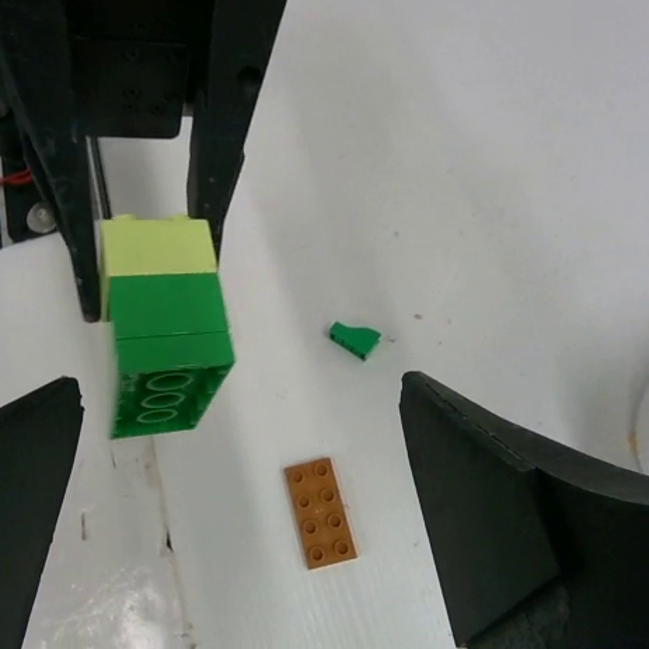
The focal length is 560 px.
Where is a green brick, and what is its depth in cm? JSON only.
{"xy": [152, 306], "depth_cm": 15.5}
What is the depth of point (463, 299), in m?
0.403
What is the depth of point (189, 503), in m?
0.371
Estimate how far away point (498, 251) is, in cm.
41.5
